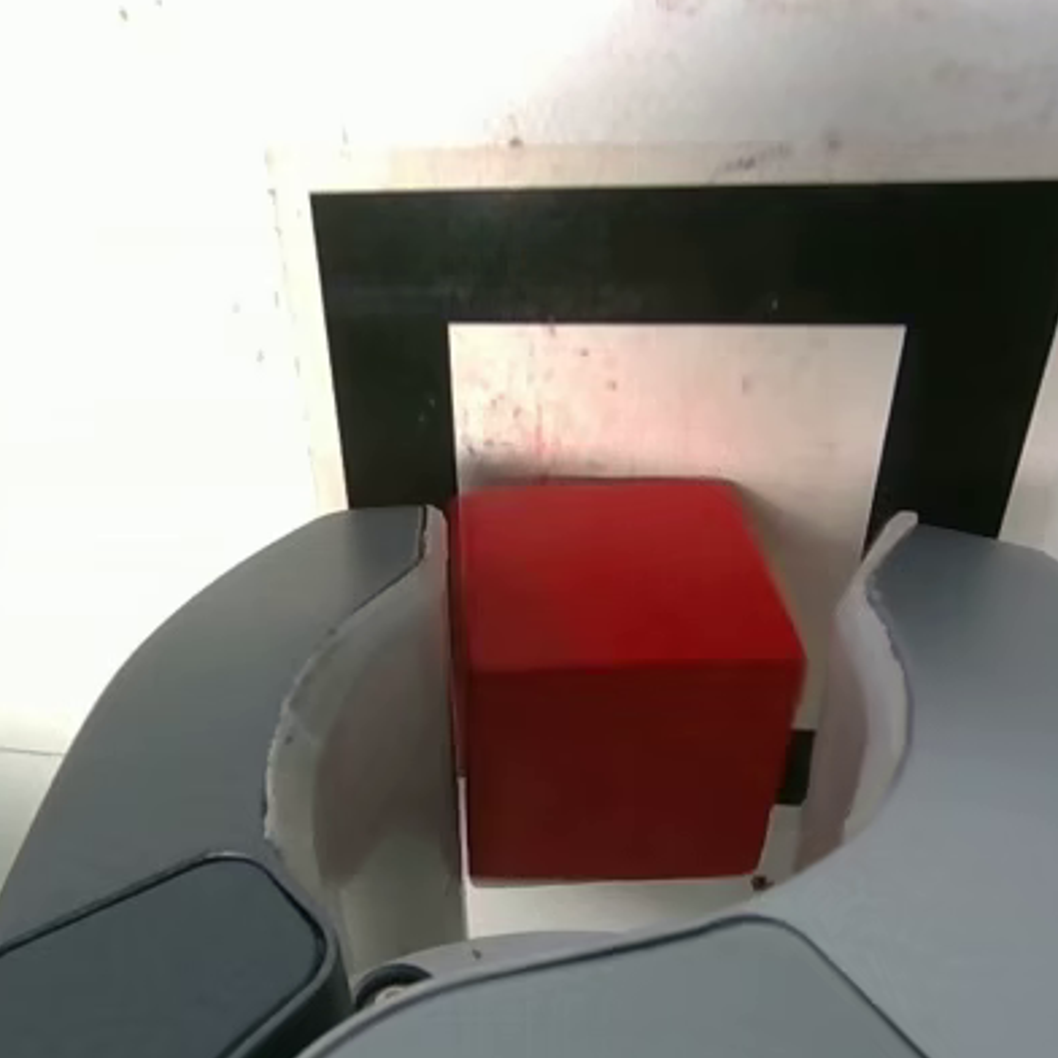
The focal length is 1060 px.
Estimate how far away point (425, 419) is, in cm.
15.9
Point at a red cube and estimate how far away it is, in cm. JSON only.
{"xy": [630, 670], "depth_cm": 11.8}
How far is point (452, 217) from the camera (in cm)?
14.1
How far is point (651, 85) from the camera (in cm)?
12.7
